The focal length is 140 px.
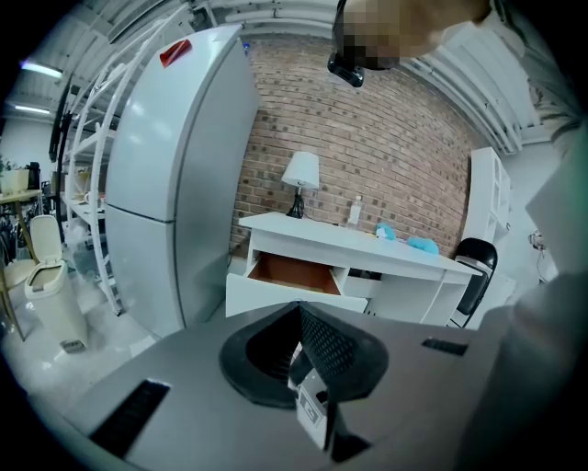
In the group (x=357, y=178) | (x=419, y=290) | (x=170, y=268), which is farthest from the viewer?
(x=357, y=178)

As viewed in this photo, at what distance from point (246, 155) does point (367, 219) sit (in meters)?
0.94

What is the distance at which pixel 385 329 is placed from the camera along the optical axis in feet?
0.18

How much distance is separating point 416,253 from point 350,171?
63.8 cm

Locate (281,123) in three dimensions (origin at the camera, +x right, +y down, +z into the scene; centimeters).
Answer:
(-8.7, -74.4, 79.7)

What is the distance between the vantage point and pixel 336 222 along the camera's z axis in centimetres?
92.1

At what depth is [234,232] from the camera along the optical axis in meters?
0.95

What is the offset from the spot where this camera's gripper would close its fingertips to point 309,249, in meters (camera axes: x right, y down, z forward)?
(0.035, -0.005, 0.294)

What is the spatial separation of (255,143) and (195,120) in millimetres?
562

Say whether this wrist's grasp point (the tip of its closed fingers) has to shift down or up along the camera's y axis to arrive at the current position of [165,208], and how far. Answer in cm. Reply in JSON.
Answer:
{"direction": "up", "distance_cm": 13.0}

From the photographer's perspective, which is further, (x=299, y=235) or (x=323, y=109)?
(x=323, y=109)

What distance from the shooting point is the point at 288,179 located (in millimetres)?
717

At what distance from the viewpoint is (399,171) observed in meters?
0.84

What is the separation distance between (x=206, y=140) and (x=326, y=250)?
592mm

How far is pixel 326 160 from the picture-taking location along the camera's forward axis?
2.767 ft

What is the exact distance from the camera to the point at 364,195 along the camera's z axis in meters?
0.88

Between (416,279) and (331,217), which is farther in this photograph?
(331,217)

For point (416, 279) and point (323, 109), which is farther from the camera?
point (323, 109)

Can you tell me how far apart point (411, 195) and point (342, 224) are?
61.9 cm

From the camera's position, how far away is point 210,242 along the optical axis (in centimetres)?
66.1

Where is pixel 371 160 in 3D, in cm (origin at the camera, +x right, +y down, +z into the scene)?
(53.8, -50.8, 83.1)

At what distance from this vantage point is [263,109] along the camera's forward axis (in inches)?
30.50

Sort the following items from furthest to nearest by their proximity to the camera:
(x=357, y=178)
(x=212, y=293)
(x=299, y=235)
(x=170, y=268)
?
1. (x=357, y=178)
2. (x=212, y=293)
3. (x=170, y=268)
4. (x=299, y=235)

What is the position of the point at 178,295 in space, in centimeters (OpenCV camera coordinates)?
(-46.7, 25.3, 43.7)

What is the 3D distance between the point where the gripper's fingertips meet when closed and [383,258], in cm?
42.4

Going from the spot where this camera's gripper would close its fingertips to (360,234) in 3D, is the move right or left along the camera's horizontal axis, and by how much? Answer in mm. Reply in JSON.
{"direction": "right", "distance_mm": 368}

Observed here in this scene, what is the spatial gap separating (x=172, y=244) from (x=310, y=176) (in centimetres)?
67.0
